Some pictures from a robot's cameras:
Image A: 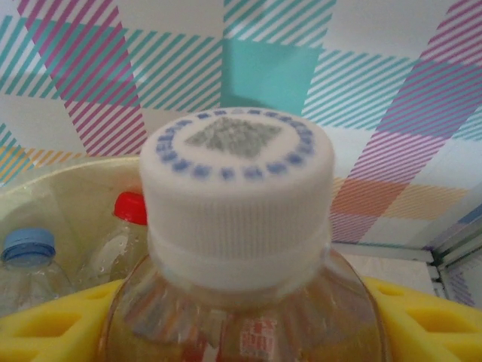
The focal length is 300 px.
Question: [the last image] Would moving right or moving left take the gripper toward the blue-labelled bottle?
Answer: Left

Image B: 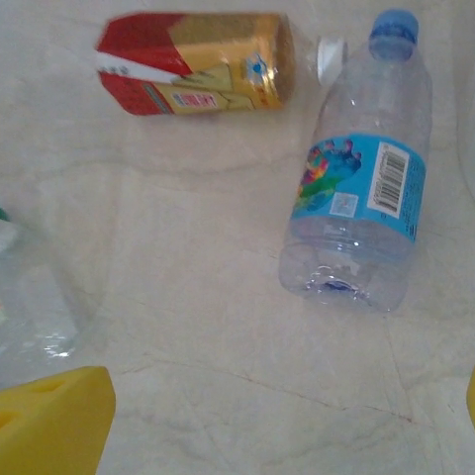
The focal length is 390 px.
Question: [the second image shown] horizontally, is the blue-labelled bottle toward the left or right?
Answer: Right

